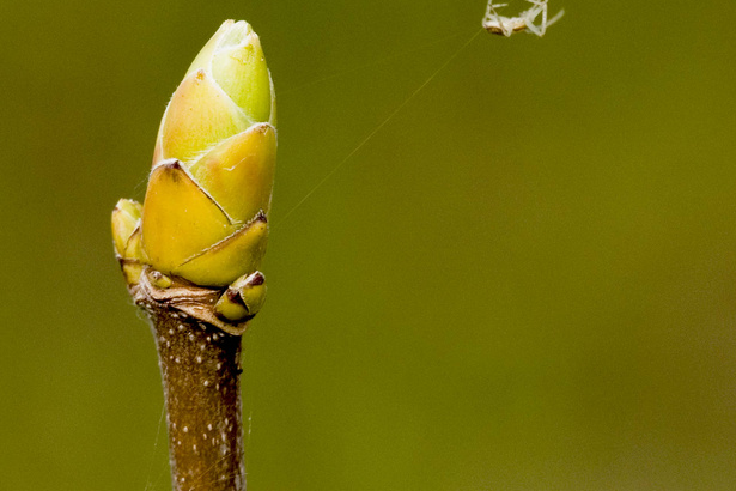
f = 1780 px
Teleop here, how wide is the green bud at (x=213, y=164) so I can set the jaws, in inches? Answer in a sentence. Side to side, the width of the green bud at (x=213, y=164) is about 0.2 inches.
If you measured the green bud at (x=213, y=164) with a tape, what would you get along its longest side, in inches? Answer in a sentence. Judging from the image, the green bud at (x=213, y=164) is about 0.5 inches long.
Camera distance of the green bud at (x=213, y=164), in inches? Answer in a sentence. The scene depth at the green bud at (x=213, y=164) is 3.3 inches.
